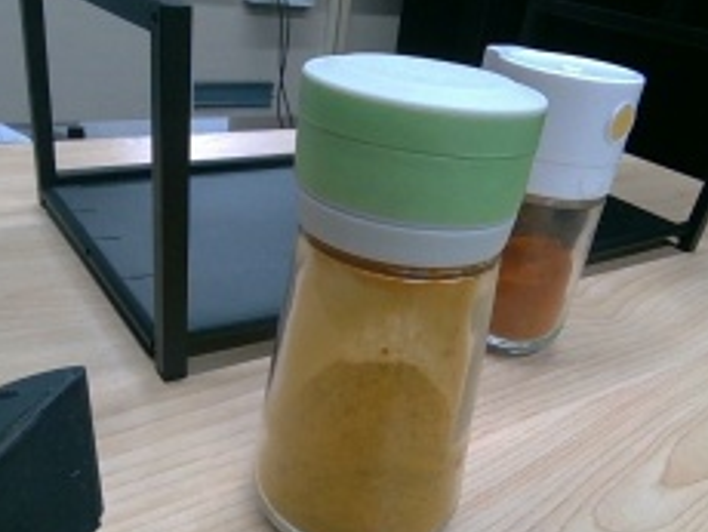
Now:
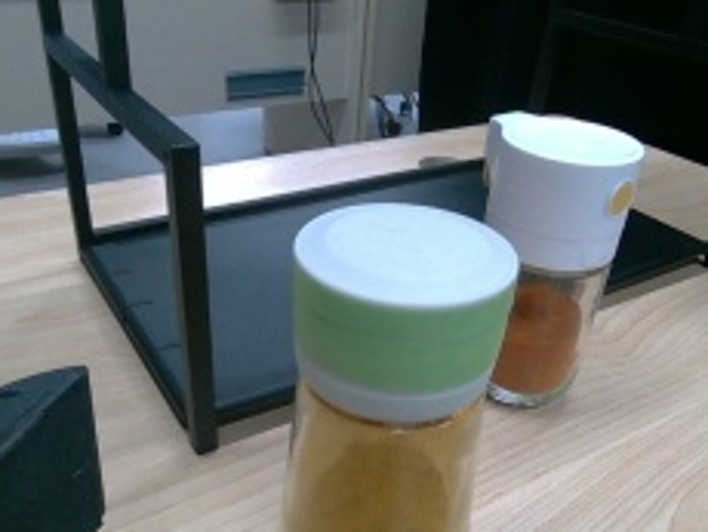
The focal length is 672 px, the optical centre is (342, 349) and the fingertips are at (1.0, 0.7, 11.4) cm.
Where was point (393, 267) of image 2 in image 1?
[413, 81]
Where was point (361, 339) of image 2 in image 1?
[378, 153]
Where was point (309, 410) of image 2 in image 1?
[305, 264]
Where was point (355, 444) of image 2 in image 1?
[358, 303]
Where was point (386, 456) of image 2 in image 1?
[391, 319]
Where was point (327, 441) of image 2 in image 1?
[326, 301]
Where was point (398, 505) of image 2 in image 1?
[402, 380]
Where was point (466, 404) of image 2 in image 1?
[485, 258]
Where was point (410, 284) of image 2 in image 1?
[434, 92]
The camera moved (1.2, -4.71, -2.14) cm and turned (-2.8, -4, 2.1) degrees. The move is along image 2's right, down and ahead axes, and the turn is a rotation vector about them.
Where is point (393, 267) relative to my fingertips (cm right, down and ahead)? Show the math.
In image 1: (413, 81)
Lens distortion: small
Without the rotation = (413, 81) rotated by (2.8, 4, -2.1) degrees = (452, 36)
Shift in y = 36 - 267 = -231 px
Pixels from centre = 36 - 349 = -313 px
Depth = (focal length · move down - pixels from centre · move ahead) / shift = (672 · (-4.71) - (-313) · (-2.14)) / (-231) = (-3165.12 - 669.82) / (-231) = -3834.94 / (-231) = 16.6 cm
Right of the camera = (x - centre x) · depth / focal length = (393 - 342) · 16.6 / 672 = 1.3 cm
Down from the camera = (y - centre y) · depth / focal length = (267 - 349) · 16.6 / 672 = -2.0 cm
Offset = (right, down, depth) - fingertips = (1.3, -2.0, 16.6) - (1.0, 0.7, 11.4) = (0.3, -2.7, 5.2) cm
Between the fingers? no
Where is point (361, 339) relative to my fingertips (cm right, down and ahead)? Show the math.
In image 1: (378, 153)
Lens distortion: small
Without the rotation = (378, 153) rotated by (2.8, 4, -2.1) degrees = (418, 113)
Shift in y = 113 - 339 = -226 px
Pixels from centre = 113 - 349 = -236 px
Depth = (focal length · move down - pixels from centre · move ahead) / shift = (672 · (-4.71) - (-236) · (-2.14)) / (-226) = (-3165.12 - 505.04) / (-226) = -3670.16 / (-226) = 16.2 cm
Right of the camera = (x - centre x) · depth / focal length = (361 - 342) · 16.2 / 672 = 0.5 cm
Down from the camera = (y - centre y) · depth / focal length = (339 - 349) · 16.2 / 672 = -0.2 cm
Offset = (right, down, depth) - fingertips = (0.5, -0.2, 16.2) - (1.0, 0.7, 11.4) = (-0.5, -0.9, 4.8) cm
Between the fingers? no
